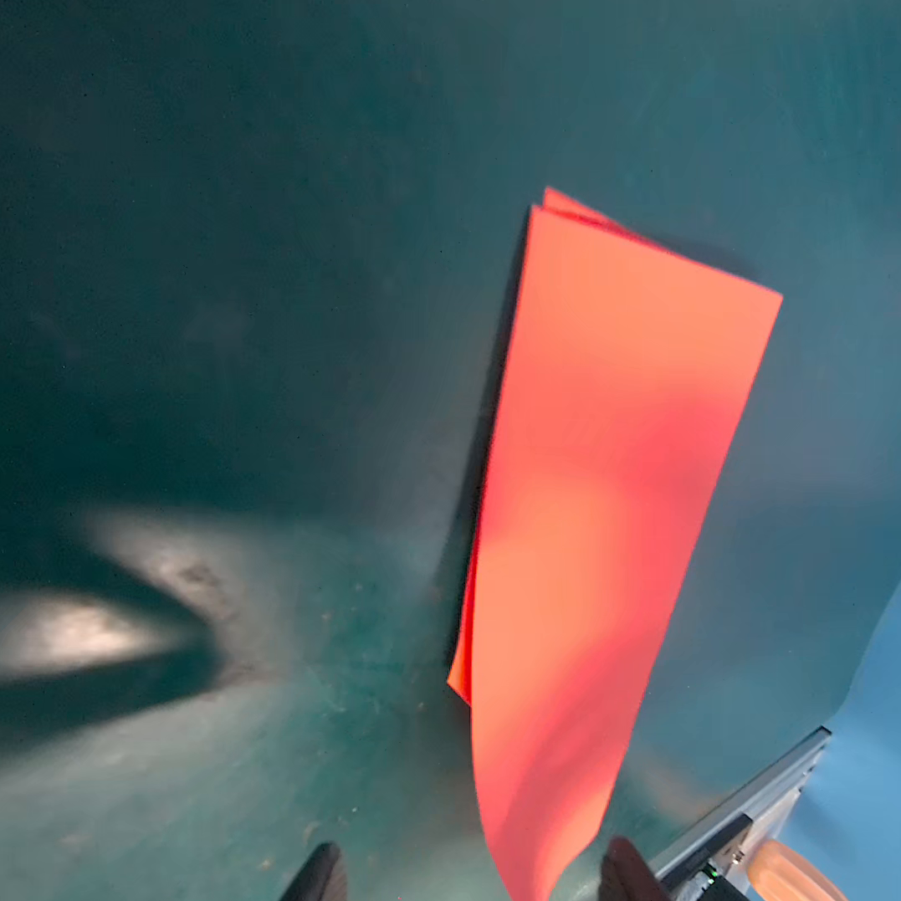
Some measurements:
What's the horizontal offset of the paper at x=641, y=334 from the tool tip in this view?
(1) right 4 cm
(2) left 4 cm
1
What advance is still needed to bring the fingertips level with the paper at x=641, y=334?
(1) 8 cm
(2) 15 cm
1
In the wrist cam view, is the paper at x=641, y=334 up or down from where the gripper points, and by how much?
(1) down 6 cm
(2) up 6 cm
2
